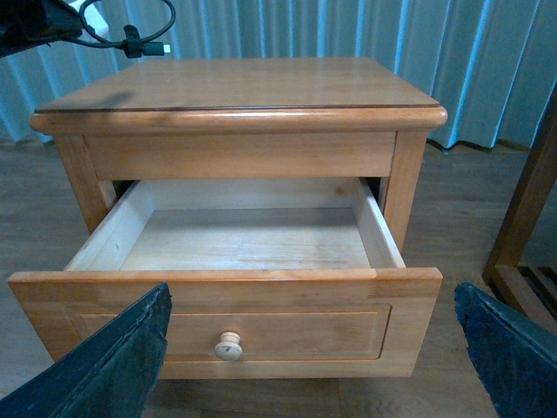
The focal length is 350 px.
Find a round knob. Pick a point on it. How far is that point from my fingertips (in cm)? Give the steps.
Where the fingertips would meet: pixel (306, 290), depth ~ 10.0 cm
Round knob: pixel (229, 345), depth ~ 30.6 cm
Ahead = object depth - fingertip depth = 30.6 - 10.0 = 20.6 cm
Right of the fingertips ~ -5.2 cm
Down from the fingertips ~ 9.5 cm
Straight-line distance = sqrt(ahead**2 + right**2 + down**2) = sqrt(20.6**2 + (-5.2)**2 + 9.5**2) = 23.3 cm
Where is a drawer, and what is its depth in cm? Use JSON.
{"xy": [287, 326], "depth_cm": 31.8}
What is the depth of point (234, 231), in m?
0.53
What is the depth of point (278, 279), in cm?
28.9
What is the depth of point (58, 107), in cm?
40.0
